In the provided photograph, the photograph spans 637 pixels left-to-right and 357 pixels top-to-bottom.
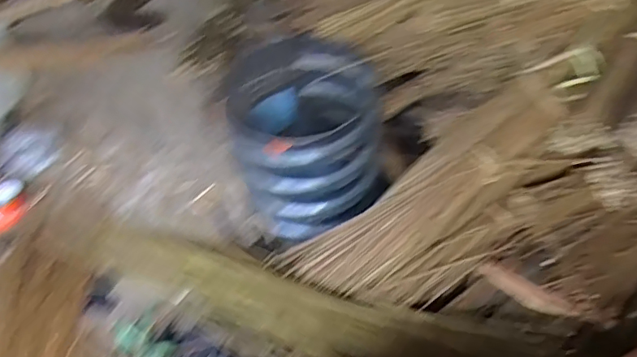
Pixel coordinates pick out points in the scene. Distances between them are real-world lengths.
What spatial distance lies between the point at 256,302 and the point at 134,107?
2.460 ft

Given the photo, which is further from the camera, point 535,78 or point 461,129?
point 461,129

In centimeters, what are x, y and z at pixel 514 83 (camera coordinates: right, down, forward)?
(29.9, -14.4, 79.9)

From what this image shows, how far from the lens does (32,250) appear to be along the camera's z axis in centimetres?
100.3

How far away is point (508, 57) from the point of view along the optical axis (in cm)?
82.9

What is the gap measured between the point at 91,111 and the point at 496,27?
3.352ft

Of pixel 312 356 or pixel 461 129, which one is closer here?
pixel 312 356

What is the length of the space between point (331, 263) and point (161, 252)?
1.138 ft

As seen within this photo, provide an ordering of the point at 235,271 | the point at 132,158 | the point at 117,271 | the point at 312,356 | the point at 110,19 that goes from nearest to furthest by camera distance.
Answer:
1. the point at 312,356
2. the point at 235,271
3. the point at 117,271
4. the point at 132,158
5. the point at 110,19

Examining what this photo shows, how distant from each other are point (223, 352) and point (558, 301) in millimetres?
477

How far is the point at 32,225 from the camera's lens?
43.18 inches

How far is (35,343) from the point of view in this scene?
853mm

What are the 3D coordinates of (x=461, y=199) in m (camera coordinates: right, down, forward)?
(0.209, 0.030, 0.768)

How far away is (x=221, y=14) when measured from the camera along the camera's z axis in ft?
3.61

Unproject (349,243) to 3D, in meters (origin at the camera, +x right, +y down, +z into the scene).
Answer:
(0.049, 0.101, 0.816)

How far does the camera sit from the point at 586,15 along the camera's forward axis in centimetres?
78.1

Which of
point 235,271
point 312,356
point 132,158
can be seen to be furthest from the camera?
point 132,158

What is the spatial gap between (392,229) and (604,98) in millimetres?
353

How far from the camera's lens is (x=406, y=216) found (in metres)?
0.79

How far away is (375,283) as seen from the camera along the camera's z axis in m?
0.76

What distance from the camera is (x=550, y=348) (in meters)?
0.61

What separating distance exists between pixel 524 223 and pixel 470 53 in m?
0.30

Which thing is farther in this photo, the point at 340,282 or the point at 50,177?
the point at 50,177
